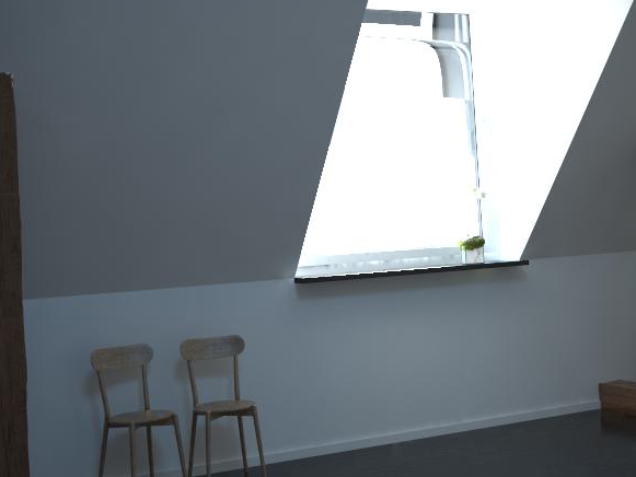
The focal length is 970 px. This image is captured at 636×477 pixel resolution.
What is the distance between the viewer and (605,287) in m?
5.97

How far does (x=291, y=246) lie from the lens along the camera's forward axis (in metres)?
4.99

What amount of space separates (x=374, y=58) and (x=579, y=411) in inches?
252

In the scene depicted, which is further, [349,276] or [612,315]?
[612,315]

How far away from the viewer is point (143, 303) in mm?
4824

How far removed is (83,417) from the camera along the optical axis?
4691 mm

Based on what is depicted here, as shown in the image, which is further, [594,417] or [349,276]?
[594,417]

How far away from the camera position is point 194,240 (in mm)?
4728

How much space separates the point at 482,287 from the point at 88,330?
7.39ft

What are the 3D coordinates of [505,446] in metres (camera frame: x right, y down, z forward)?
(0.98, 1.09, 5.06)

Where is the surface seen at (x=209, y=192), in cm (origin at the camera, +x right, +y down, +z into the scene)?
(-51, -22, 457)

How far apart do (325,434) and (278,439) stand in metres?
0.27

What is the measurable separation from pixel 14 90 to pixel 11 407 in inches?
50.6

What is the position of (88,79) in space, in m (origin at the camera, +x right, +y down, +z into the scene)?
(-0.93, -0.65, 3.97)

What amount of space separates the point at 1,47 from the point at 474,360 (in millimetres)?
3137

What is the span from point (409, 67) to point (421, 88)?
28cm

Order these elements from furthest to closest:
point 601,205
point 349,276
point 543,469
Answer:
point 601,205, point 349,276, point 543,469

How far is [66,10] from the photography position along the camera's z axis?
3750mm

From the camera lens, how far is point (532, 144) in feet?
18.2

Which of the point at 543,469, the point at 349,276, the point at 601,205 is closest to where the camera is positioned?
the point at 543,469

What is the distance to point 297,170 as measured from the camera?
4.67 m

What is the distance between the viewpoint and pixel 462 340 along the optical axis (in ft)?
18.2

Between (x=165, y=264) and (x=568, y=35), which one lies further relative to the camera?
(x=568, y=35)
